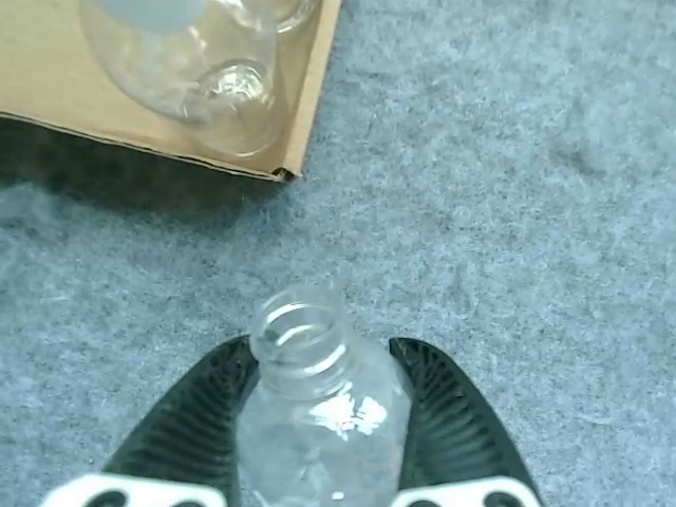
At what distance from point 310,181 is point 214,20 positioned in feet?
0.231

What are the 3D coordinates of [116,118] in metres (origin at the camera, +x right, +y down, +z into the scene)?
(-0.089, -0.052, 0.183)

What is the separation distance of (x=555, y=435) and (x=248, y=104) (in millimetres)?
192

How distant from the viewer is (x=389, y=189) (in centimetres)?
19.6

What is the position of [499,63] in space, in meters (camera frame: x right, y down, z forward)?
(0.061, -0.078, 0.196)

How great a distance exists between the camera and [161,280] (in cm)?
19.0

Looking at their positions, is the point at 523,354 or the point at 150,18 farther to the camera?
the point at 523,354

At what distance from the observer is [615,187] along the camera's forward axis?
205mm

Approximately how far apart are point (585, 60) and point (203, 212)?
0.170 m

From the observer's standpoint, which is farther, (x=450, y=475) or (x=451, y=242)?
(x=451, y=242)

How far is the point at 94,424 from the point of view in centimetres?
19.2

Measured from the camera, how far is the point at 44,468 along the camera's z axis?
0.627 feet

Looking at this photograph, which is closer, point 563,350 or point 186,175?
point 186,175

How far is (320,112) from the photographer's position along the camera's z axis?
0.191 meters

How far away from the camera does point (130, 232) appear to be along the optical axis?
18.8cm

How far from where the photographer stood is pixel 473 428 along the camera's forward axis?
0.297ft

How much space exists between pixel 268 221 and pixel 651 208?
164 millimetres
